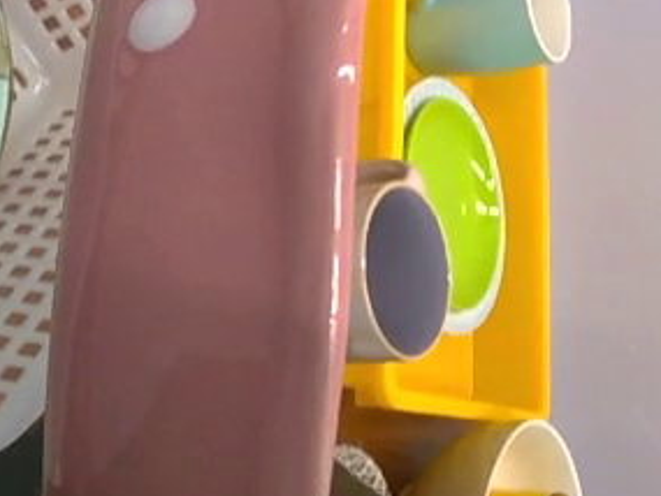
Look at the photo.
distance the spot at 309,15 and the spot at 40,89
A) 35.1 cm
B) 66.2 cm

A

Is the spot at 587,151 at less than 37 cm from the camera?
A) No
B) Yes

A

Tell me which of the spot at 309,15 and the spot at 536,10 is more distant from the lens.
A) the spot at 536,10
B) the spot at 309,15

A

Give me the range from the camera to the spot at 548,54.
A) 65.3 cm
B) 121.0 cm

A

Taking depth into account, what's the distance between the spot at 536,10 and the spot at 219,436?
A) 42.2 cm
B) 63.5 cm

B

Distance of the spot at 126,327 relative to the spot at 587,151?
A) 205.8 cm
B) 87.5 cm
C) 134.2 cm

B

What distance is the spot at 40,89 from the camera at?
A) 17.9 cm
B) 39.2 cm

B

